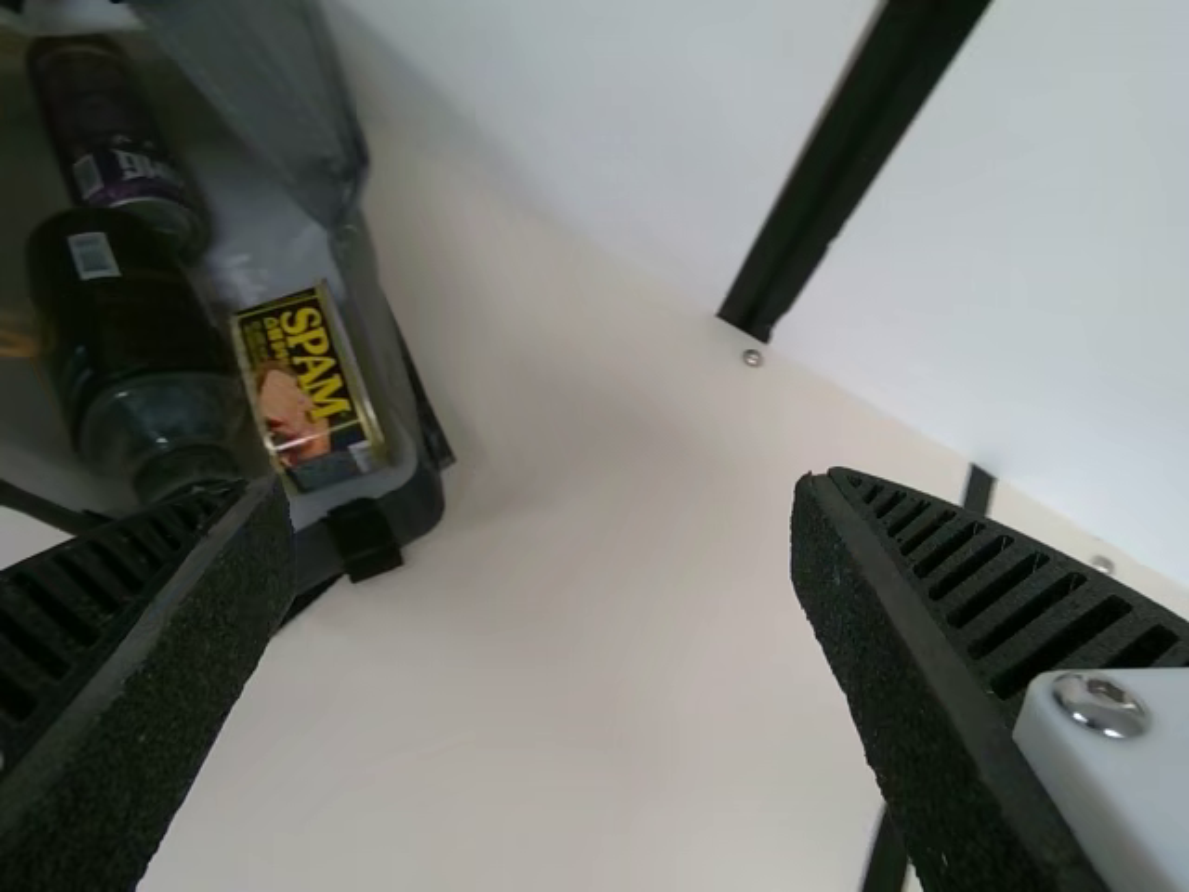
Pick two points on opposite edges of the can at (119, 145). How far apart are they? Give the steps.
Real size ≈ 5.5 cm
Edges: (64, 174), (159, 126)
Size in the image = √((159 − 64)² + (174 − 126)²) = 106 px
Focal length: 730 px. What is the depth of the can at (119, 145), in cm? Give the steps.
Depth = focal length × real size ÷ size in the image = 730 × 5.5 ÷ 106 = 37.9 cm
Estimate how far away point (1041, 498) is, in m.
0.474
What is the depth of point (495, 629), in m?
0.346
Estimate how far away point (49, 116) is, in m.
0.377
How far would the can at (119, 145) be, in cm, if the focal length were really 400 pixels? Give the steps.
Depth = focal length × real size ÷ size in the image = 400 × 5.5 ÷ 106 = 20.8 cm
